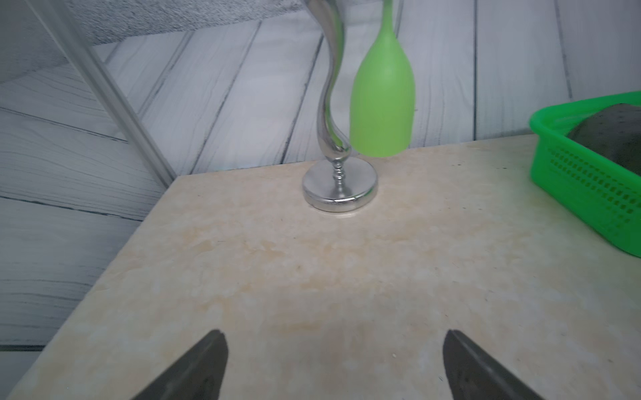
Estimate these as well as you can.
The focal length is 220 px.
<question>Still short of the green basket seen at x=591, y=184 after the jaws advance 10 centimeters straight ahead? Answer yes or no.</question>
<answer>yes</answer>
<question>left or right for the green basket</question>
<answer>right</answer>
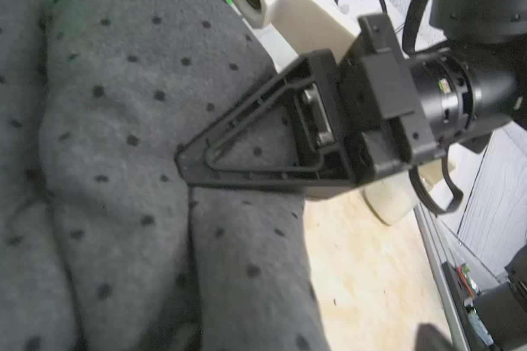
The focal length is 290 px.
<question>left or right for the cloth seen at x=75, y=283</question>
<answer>left</answer>
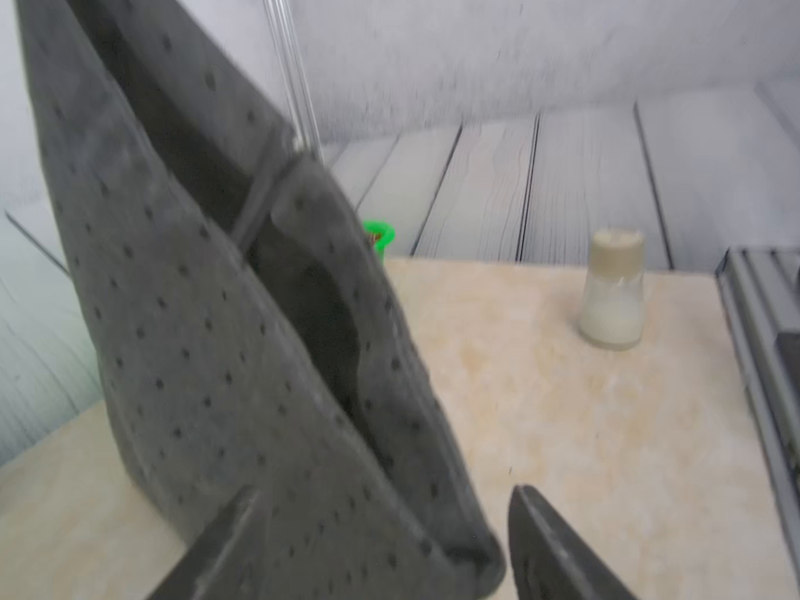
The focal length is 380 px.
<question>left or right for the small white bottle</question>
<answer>right</answer>
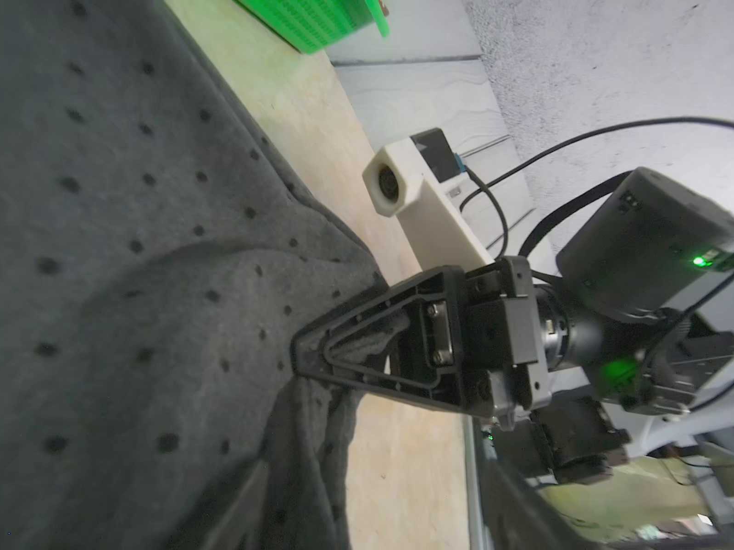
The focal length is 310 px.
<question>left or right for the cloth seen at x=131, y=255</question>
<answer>left</answer>
